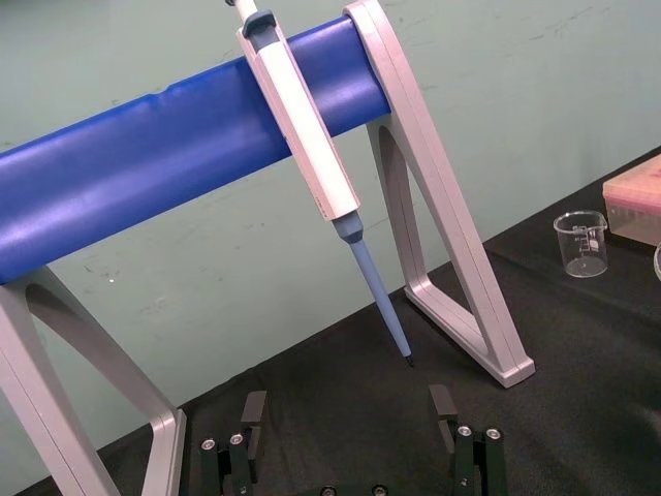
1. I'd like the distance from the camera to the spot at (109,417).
Roughly 26 in.
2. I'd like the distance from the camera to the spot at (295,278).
Roughly 27 in.
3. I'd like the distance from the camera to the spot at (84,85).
Roughly 22 in.
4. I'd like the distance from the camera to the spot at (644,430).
Roughly 8 in.
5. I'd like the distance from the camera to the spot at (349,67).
Roughly 10 in.
